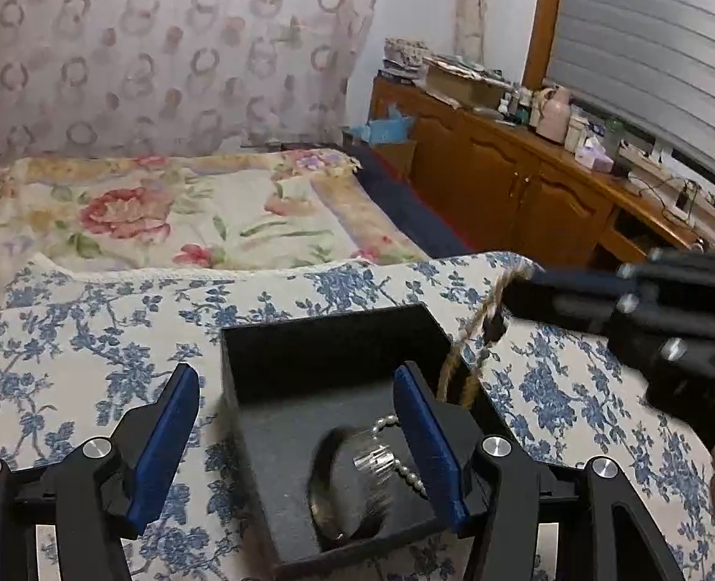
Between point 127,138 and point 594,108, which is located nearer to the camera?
point 594,108

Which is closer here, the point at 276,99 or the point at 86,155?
the point at 86,155

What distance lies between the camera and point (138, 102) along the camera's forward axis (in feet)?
5.010

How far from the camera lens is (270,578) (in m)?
0.152

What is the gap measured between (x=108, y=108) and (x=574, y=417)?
2.039m

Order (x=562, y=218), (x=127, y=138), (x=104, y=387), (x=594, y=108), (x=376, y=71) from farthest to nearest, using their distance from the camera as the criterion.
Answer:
1. (x=376, y=71)
2. (x=127, y=138)
3. (x=594, y=108)
4. (x=562, y=218)
5. (x=104, y=387)

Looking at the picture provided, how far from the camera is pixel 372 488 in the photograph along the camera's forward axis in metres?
0.200

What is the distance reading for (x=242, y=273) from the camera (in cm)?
77.4

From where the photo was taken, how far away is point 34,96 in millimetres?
1205

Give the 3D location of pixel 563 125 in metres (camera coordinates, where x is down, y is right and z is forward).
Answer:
(-0.671, 0.902, 1.405)

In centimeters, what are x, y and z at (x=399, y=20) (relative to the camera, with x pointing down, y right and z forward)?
(-154.4, 30.5, 189.7)

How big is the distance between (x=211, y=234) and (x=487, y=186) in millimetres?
1156

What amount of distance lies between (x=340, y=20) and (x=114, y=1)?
3.764 feet

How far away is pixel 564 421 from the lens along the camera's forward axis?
10.58 inches

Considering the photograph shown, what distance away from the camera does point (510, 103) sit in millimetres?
1644

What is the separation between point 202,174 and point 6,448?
3.620 feet

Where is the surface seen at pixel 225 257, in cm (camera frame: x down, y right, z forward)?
(-7.1, -28.4, 81.6)

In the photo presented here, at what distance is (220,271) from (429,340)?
615mm

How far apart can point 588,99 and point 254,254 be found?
5.468ft

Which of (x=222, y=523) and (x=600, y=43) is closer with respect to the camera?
(x=222, y=523)

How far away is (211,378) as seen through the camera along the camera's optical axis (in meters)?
0.240

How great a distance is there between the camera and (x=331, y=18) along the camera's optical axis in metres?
1.691

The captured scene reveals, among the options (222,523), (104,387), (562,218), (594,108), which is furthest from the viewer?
(594,108)
